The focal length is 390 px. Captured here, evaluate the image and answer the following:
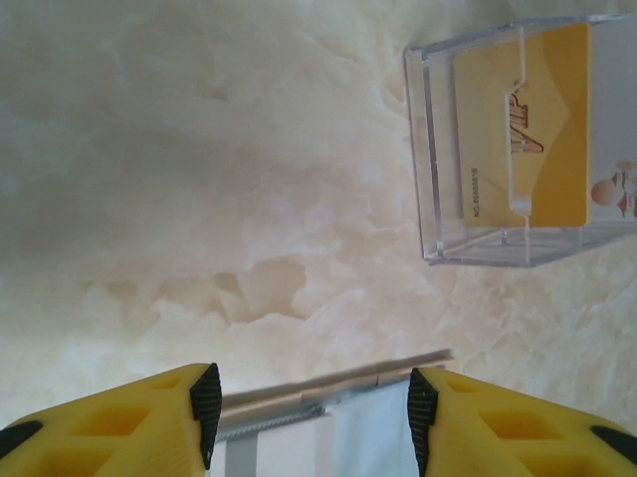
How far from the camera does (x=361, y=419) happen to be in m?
0.186

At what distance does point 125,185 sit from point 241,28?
7.1cm

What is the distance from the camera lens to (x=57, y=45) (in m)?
0.116

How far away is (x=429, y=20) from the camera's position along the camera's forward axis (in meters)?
0.188

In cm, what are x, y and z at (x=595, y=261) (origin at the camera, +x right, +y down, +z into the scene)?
(21.9, 1.5, 30.0)

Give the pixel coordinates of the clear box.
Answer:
(518, 139)

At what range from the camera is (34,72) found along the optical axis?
11.4 centimetres

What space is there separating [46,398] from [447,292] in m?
0.186

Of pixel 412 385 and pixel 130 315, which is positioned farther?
pixel 130 315

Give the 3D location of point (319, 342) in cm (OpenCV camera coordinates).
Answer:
(0.4, 4.5, 17.7)

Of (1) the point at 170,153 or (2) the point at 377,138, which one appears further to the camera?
(2) the point at 377,138

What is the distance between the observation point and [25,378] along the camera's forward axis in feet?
0.397

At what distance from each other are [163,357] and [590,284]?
31.3cm

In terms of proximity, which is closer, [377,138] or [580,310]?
[377,138]

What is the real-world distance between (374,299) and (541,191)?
0.092 meters

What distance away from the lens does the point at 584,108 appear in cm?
16.5

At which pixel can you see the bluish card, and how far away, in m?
[373, 437], 0.192 m

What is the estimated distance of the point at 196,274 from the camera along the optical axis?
145 millimetres

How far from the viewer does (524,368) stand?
0.265 meters
